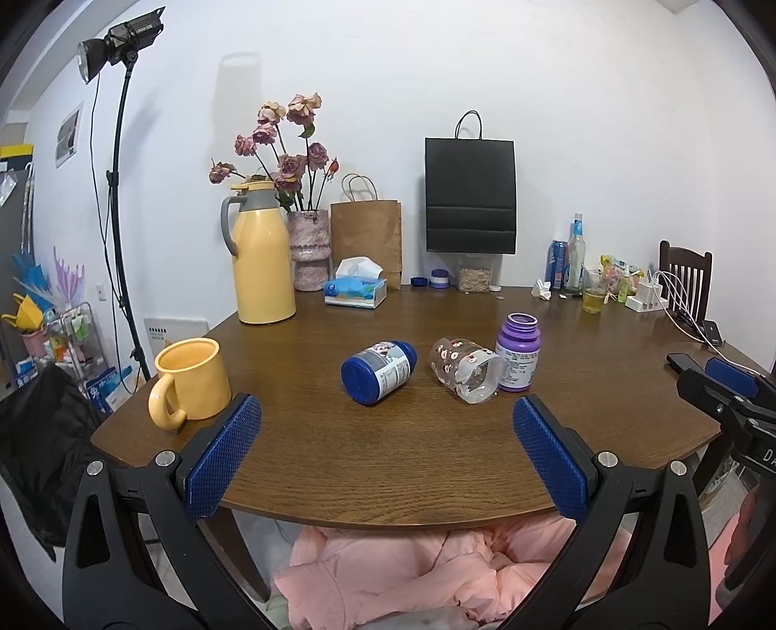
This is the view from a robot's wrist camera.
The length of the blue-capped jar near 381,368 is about 10.3 cm.
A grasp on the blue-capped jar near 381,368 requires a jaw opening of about 6.1 cm.
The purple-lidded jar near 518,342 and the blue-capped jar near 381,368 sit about 18.2 cm from each other.
